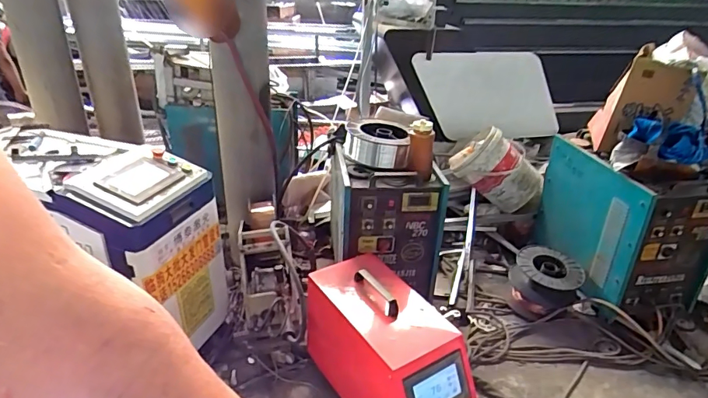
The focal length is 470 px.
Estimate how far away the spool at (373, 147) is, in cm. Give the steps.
Opposite edges: (344, 144), (410, 144)
True span ≈ 25.6 cm
Apparent span = 410 - 344 = 66 px
Depth = focal length × true span / apparent span = 470 × 25.6 / 66 = 182.3 cm
